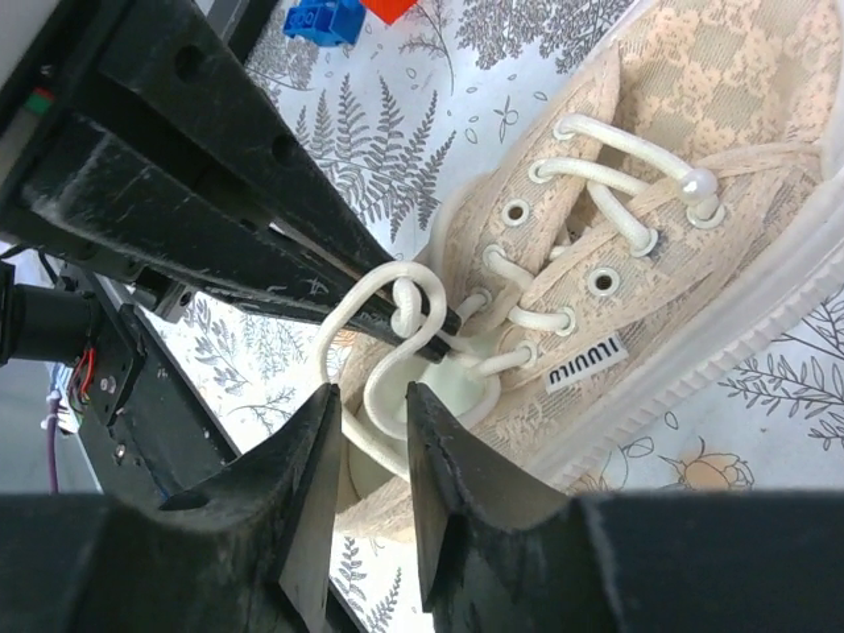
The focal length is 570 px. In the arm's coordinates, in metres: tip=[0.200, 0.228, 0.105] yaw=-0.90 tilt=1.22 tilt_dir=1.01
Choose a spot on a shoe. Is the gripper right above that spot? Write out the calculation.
Shoe: pixel (706, 185)
Going straight down, the gripper lands at: (549, 409)
Gap right in the image ≈ 0.074 m
Gap up in the image ≈ 0.051 m
Image right, in the arm's axes = (cos(yaw), sin(yaw)) = (cos(-0.90), sin(-0.90)) = (0.622, -0.783)
Image up, in the arm's axes = (-sin(yaw), cos(yaw)) = (0.783, 0.622)
Move = gap right × image right + gap up × image up = 0.074 × (0.622, -0.783) + 0.051 × (0.783, 0.622) = (0.086, -0.026) m
New position = tip + move = (0.200, 0.228) + (0.086, -0.026) = (0.286, 0.202) m
Distance to move = √(0.086² + (-0.026)²) = 0.090 m
Lined up (within 0.02 m)? 0.090 ≥ 0.02, so no
